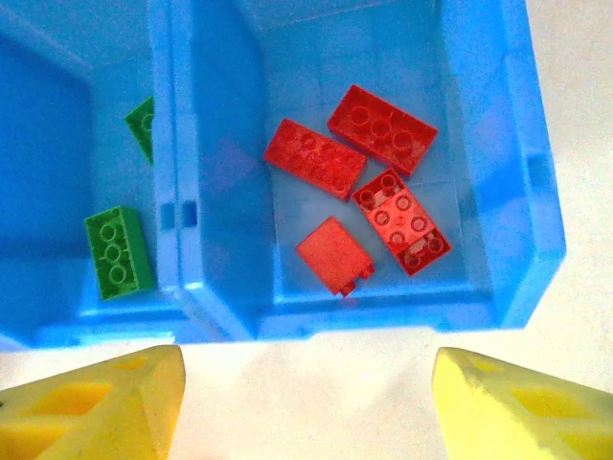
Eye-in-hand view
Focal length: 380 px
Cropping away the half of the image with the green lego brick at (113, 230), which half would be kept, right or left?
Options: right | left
right
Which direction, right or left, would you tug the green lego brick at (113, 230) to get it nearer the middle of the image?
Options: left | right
right
